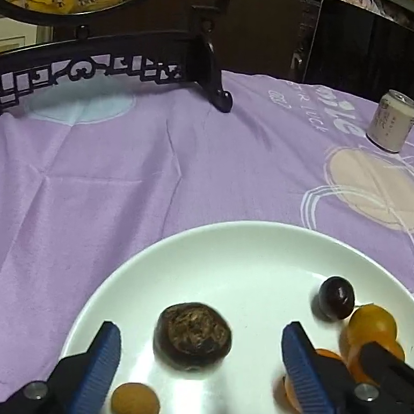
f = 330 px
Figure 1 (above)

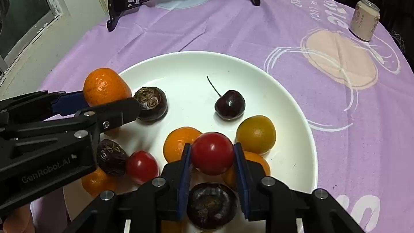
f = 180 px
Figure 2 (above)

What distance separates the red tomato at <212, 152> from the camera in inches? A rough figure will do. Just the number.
4
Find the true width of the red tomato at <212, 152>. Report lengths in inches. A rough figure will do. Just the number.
1
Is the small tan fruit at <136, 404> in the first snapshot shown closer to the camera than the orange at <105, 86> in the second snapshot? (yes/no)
No
